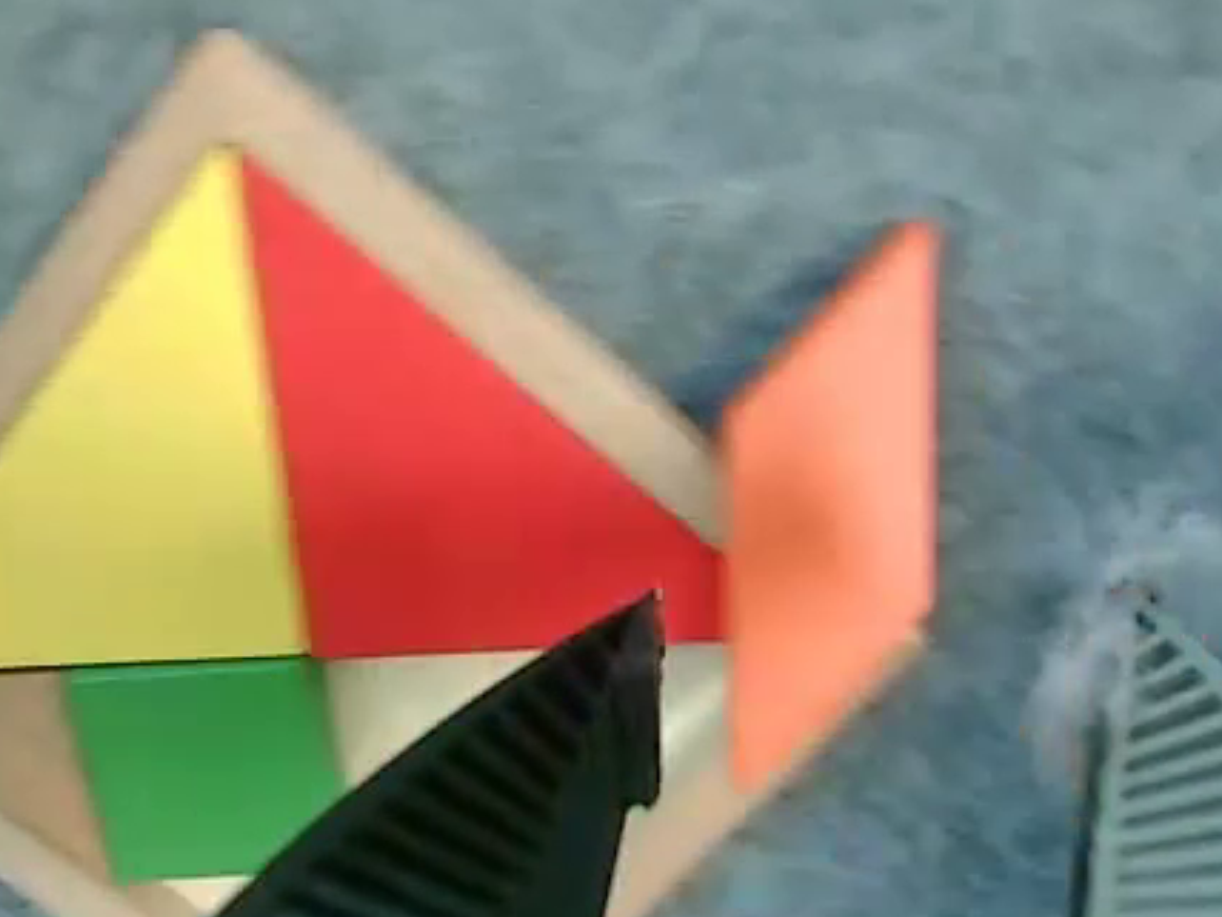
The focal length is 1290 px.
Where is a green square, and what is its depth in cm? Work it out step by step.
Pixel: (206, 752)
Edge pixels: (86, 776), (331, 758)
Apparent size = sqrt((331 - 86)^2 + (776 - 758)^2) = 246 px
Real size ≈ 3.6 cm
Depth = focal length * real size / apparent size = 1290 * 3.6 / 246 = 18.9 cm
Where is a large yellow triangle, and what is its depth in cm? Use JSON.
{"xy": [118, 535], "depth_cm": 17.8}
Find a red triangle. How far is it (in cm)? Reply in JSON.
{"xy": [461, 524], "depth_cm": 17.5}
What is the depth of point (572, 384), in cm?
17.0
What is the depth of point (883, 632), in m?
0.17
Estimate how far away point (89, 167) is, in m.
0.17
